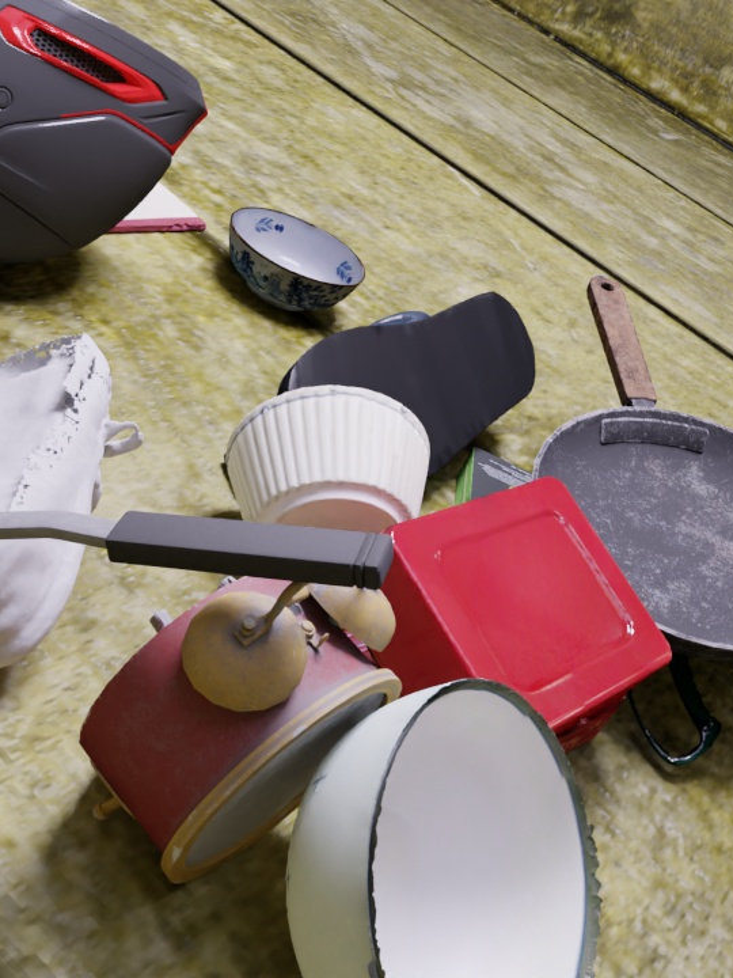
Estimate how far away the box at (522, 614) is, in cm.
64.3
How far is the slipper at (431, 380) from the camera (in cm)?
85.7
